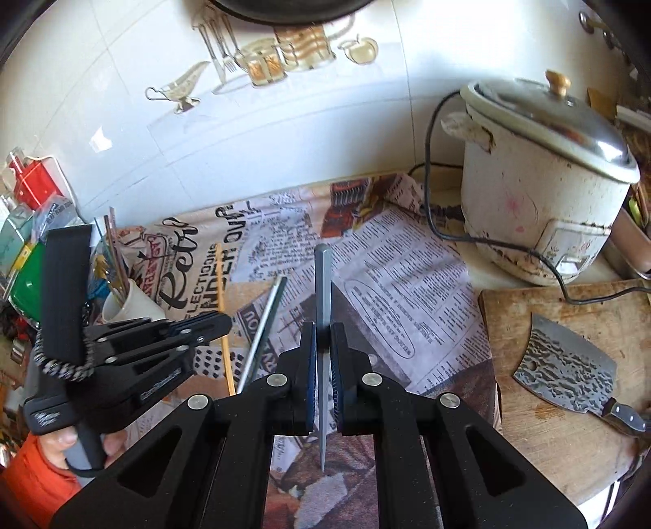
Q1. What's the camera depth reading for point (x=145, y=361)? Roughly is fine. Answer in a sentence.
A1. Measured from the camera, point (x=145, y=361) is 4 in away.

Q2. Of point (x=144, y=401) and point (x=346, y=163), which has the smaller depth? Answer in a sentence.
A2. Of point (x=144, y=401) and point (x=346, y=163), the lower depth value goes to point (x=144, y=401).

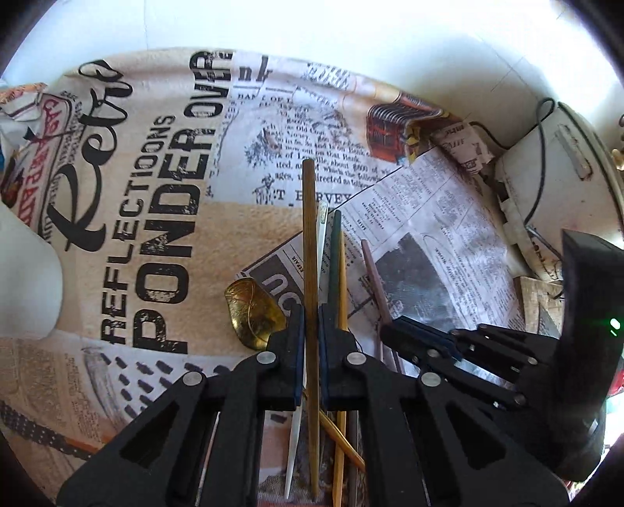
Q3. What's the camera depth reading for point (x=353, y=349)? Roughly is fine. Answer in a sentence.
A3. Measured from the camera, point (x=353, y=349) is 3 in away.

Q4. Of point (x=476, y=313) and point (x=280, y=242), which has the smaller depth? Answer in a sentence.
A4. Of point (x=476, y=313) and point (x=280, y=242), the lower depth value goes to point (x=280, y=242).

